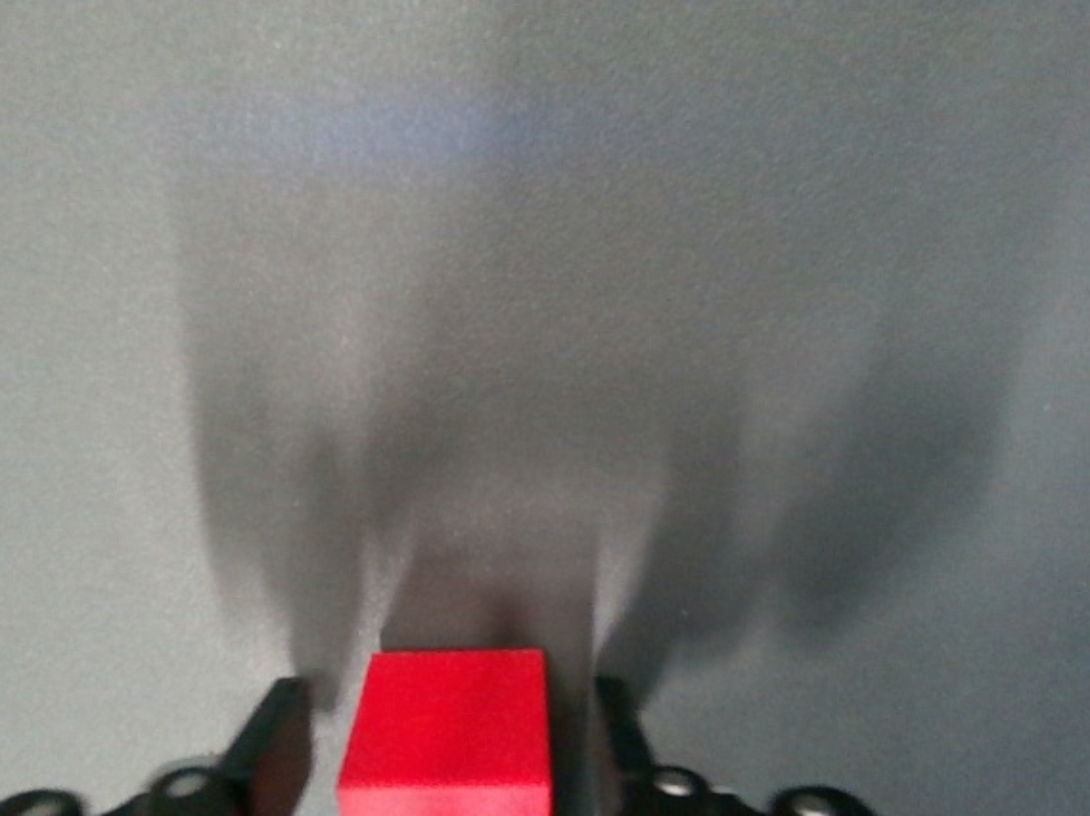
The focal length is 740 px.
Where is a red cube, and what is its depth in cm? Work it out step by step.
Location: (445, 786)
Edge pixels: (340, 784), (550, 784)
Span in pixels = 550 - 340 = 210 px
Physical span ≈ 3.3 cm
Depth = focal length × physical span / span in pixels = 740 × 3.3 / 210 = 11.6 cm
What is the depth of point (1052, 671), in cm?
14.3
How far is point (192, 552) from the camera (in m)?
0.14
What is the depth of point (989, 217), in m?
0.12
